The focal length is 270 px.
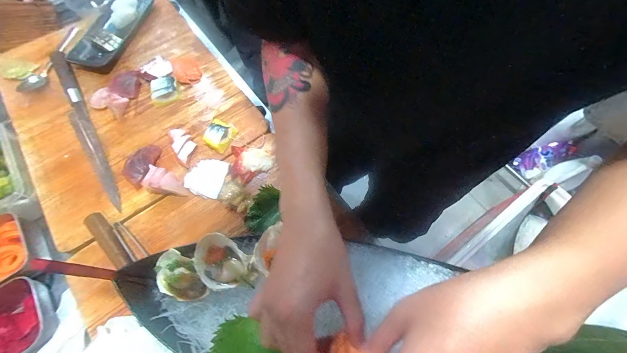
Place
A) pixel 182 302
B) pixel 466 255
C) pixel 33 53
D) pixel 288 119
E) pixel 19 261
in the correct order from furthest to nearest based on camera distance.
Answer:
pixel 466 255 > pixel 33 53 > pixel 19 261 > pixel 182 302 > pixel 288 119

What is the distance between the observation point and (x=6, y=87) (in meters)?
0.506

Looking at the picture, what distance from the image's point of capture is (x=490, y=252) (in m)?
0.947

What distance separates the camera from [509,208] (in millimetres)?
906

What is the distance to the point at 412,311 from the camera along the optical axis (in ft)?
0.646

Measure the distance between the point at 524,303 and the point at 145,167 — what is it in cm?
50.5

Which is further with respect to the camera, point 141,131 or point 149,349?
point 141,131

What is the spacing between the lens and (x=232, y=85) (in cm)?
53.7

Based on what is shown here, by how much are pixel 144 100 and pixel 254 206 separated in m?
0.309

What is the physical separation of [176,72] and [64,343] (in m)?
0.458

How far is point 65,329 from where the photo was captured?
1.214 ft

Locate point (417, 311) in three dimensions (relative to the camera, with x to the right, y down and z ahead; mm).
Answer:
(74, 95, 194)

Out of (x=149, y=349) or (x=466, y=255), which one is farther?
(x=466, y=255)

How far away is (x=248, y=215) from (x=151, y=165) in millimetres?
181

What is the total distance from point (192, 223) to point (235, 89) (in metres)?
0.266

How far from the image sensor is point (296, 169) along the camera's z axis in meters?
0.272

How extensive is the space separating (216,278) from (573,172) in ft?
4.625

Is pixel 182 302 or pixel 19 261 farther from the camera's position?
pixel 19 261

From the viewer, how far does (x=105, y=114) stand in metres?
0.497

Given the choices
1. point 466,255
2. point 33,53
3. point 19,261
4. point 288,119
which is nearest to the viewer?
point 288,119

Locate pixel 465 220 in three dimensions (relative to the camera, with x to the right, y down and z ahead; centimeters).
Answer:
(70.2, 20.3, 126.5)

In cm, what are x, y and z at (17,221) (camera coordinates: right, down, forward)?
(-45.1, 6.9, 41.8)

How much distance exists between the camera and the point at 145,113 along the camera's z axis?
1.673 ft
